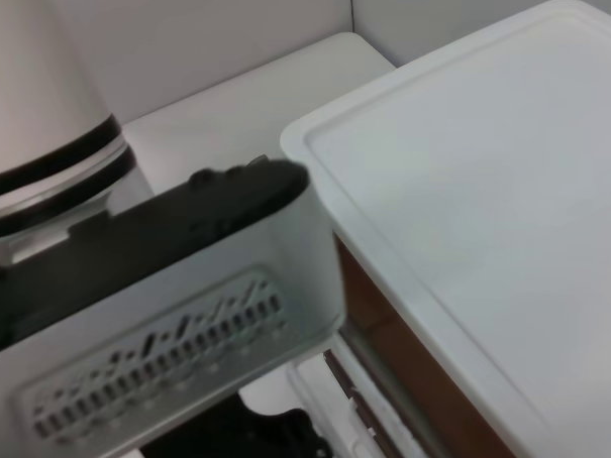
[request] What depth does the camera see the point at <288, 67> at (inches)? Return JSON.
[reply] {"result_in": 34.1}
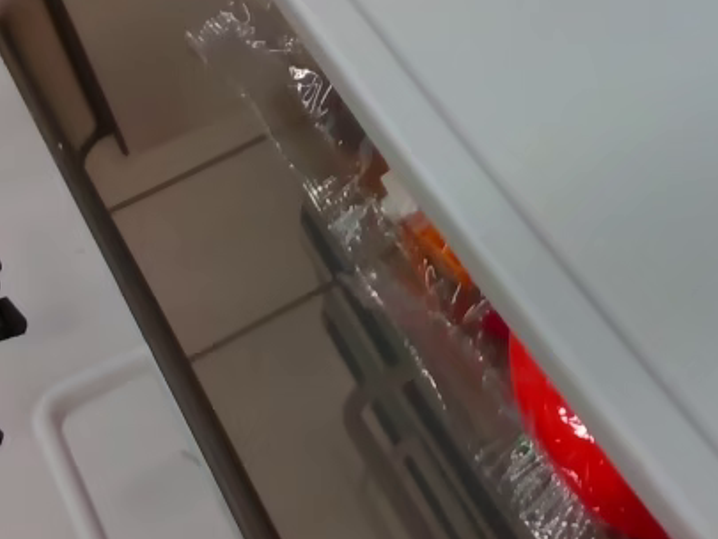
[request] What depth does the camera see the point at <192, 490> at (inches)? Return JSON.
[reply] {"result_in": 20.2}
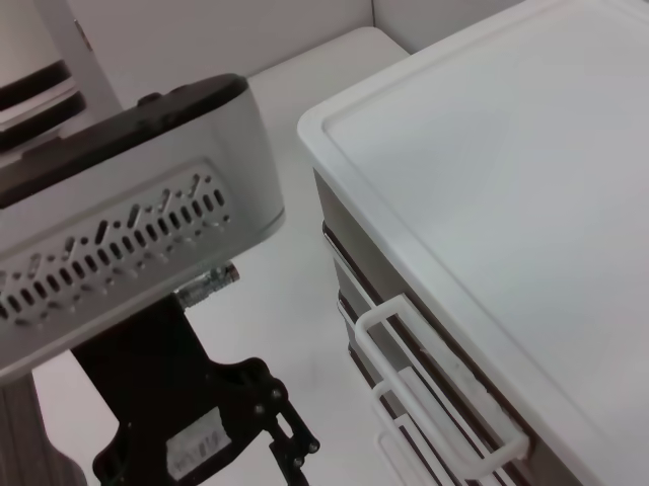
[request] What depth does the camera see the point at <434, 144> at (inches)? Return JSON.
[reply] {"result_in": 13.6}
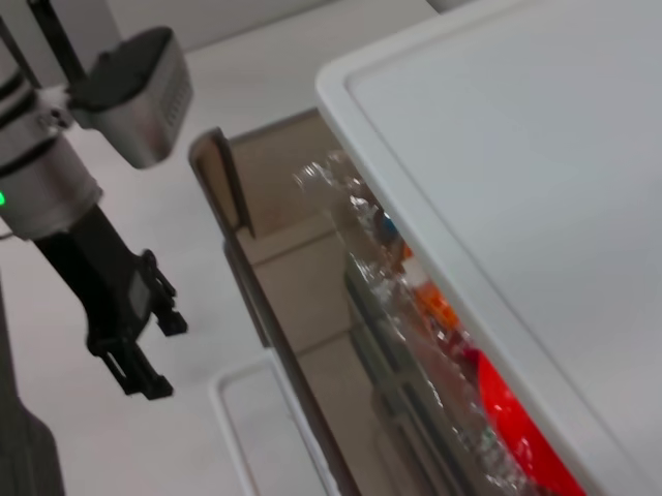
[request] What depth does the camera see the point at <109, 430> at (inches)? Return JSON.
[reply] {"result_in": 20.7}
